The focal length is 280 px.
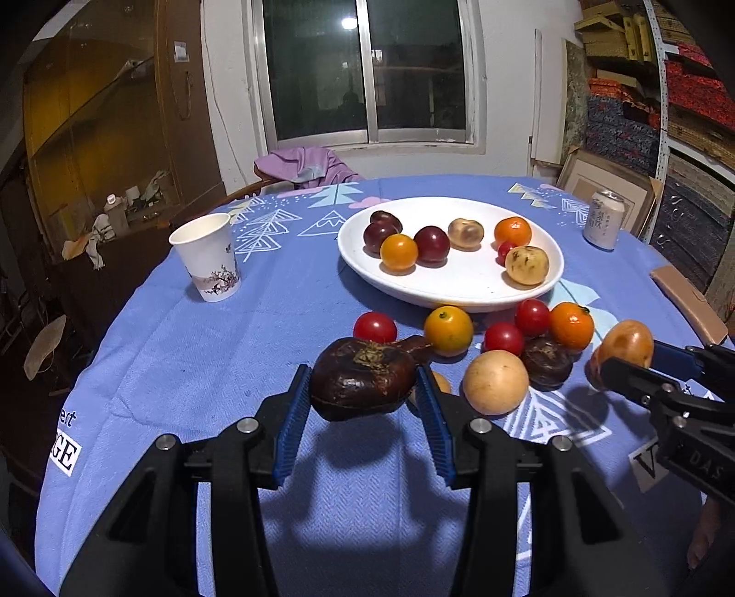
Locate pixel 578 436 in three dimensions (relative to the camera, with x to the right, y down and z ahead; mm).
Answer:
(147, 92, 135)

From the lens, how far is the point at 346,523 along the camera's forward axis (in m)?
0.119

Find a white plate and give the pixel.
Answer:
[460,289]

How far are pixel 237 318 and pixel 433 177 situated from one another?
51.4cm

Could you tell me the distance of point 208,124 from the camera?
40.23 inches

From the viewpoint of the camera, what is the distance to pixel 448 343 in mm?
191

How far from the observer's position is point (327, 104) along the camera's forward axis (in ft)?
3.933

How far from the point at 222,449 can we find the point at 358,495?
104 mm

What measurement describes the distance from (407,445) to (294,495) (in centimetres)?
7.5

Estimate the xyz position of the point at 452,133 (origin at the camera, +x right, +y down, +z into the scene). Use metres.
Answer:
(0.485, -0.918, 1.280)

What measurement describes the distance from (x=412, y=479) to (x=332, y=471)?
4.7cm

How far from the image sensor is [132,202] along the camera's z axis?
1085mm

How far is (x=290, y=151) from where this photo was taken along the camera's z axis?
3.324ft

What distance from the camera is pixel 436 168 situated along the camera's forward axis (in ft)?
4.281

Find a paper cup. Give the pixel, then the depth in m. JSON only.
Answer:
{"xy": [207, 257], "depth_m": 0.254}

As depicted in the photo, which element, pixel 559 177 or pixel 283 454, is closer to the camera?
pixel 283 454

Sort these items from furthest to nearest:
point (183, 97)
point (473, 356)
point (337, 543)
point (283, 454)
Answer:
point (183, 97) → point (473, 356) → point (337, 543) → point (283, 454)

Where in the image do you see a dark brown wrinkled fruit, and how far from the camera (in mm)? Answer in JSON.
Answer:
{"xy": [363, 379], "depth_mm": 103}

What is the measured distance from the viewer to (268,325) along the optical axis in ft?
0.822

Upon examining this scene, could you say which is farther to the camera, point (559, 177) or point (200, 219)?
point (559, 177)
